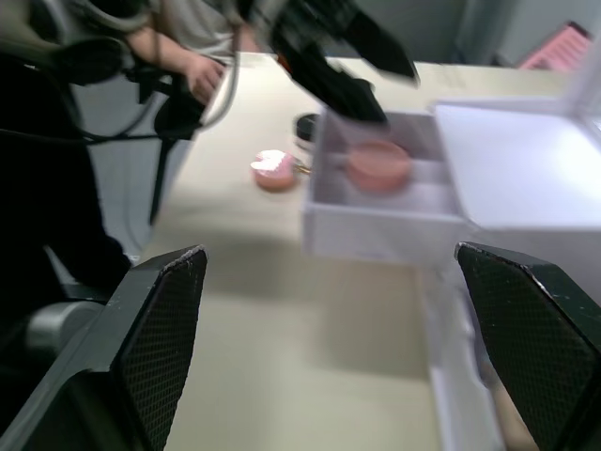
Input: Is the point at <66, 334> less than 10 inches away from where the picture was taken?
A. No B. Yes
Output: A
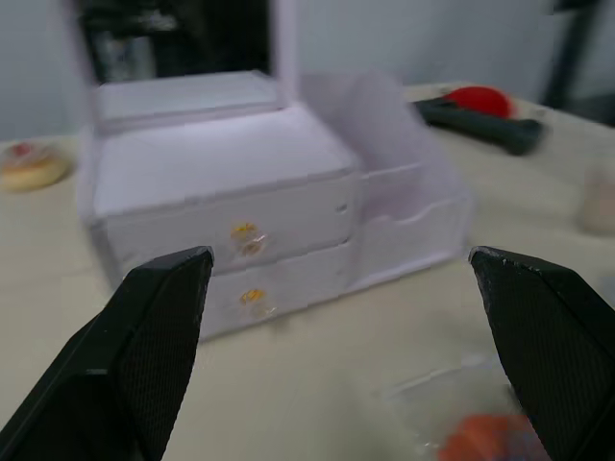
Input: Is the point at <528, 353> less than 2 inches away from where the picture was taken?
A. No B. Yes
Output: A
